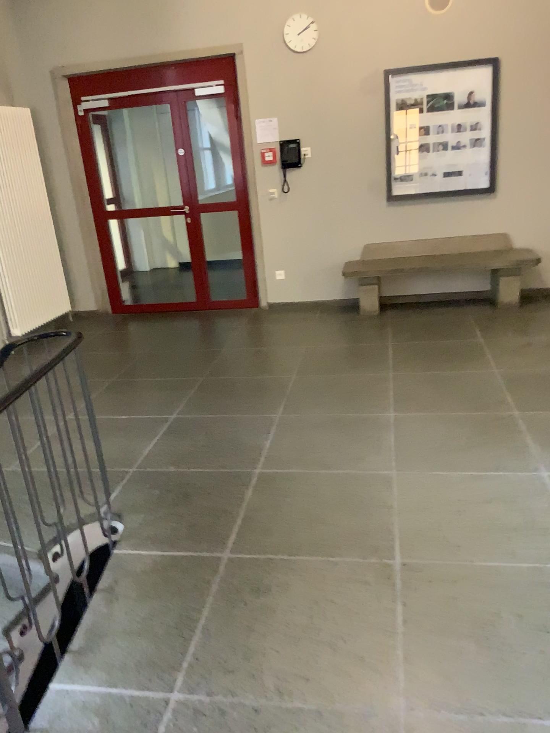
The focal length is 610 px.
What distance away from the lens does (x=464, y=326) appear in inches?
193

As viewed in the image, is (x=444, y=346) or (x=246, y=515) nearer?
(x=246, y=515)

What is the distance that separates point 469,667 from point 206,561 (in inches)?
42.1

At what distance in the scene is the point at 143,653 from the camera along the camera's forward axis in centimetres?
203

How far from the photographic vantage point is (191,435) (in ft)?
11.7

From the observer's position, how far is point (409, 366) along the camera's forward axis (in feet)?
13.9

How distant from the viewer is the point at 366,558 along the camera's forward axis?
2377mm

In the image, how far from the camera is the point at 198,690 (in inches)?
73.7

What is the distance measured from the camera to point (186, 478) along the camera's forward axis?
311cm

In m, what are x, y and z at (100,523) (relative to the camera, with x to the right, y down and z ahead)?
(-0.67, 0.64, 2.35)

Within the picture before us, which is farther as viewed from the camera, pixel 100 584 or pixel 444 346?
pixel 444 346

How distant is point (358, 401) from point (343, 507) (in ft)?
3.78

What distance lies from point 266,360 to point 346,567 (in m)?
2.48

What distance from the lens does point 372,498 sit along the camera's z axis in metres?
2.78

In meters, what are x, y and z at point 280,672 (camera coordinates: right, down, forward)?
(0.02, 0.99, 1.91)

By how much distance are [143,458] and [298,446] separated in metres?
0.85

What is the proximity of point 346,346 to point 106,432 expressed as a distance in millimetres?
1998

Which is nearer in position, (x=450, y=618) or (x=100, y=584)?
(x=450, y=618)

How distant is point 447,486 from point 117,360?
3054 millimetres

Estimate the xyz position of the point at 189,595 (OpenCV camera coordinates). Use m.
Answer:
(-0.32, 0.89, 2.28)

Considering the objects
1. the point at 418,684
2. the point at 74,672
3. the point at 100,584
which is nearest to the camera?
the point at 418,684

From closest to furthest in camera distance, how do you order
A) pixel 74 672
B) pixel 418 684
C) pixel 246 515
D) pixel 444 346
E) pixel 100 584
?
pixel 418 684, pixel 74 672, pixel 100 584, pixel 246 515, pixel 444 346

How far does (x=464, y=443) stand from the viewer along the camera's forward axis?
125 inches
